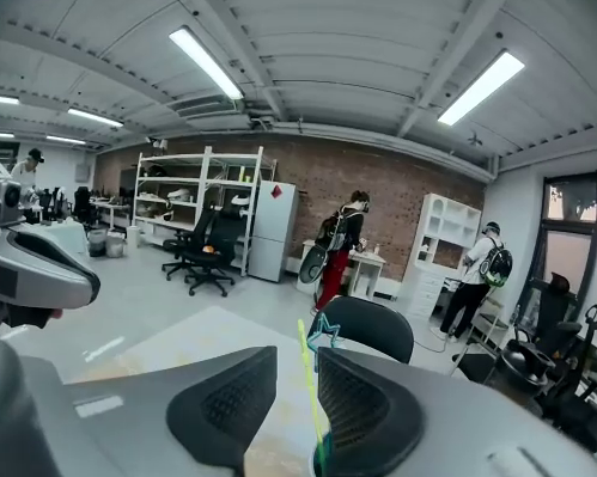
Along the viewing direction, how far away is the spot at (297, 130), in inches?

About 108.9 inches.

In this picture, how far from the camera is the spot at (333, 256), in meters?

1.987 meters from the camera.

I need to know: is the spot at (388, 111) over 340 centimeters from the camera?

Nope

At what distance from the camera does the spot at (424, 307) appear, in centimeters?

I'd estimate 219.2 centimeters.

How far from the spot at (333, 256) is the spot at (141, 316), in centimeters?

Looks like 214.6 centimeters.

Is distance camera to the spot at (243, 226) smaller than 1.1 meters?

Nope

